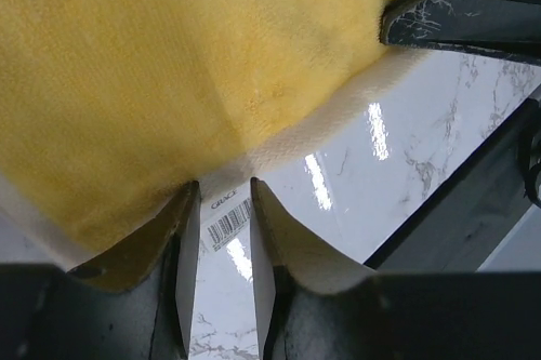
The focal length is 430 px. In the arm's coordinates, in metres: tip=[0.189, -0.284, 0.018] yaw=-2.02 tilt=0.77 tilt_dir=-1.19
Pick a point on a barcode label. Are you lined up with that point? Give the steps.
Barcode label: at (226, 222)
Where the gripper would land if lowered vertically: (206, 180)
Offset right in the picture ≈ 0.010 m
Offset up in the picture ≈ -0.022 m
Picture right, in the arm's axes = (cos(yaw), sin(yaw)) = (cos(-2.02), sin(-2.02)) = (-0.434, -0.901)
Picture up, in the arm's axes = (-sin(yaw), cos(yaw)) = (0.901, -0.434)
Move = offset right × picture right + offset up × picture up = 0.010 × (-0.434, -0.901) + (-0.022) × (0.901, -0.434) = (-0.024, 0.001) m
New position = tip + move = (0.189, -0.284) + (-0.024, 0.001) = (0.165, -0.283) m
Distance to move = √((-0.024)² + 0.001²) = 0.024 m
Lined up (within 0.02 m)? 0.024 ≥ 0.02, so no
